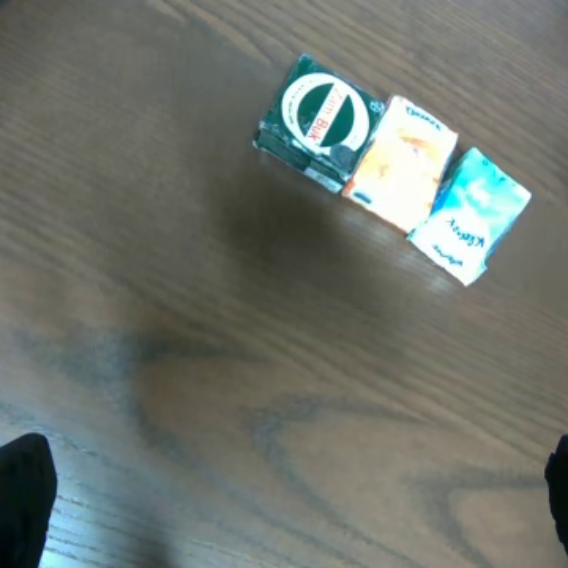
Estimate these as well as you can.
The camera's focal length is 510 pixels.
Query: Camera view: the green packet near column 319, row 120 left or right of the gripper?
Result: right
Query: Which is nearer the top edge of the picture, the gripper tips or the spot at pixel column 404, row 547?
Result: the gripper tips
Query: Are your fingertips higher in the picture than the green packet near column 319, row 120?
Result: no
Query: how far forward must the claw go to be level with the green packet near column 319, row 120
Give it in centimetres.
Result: 25
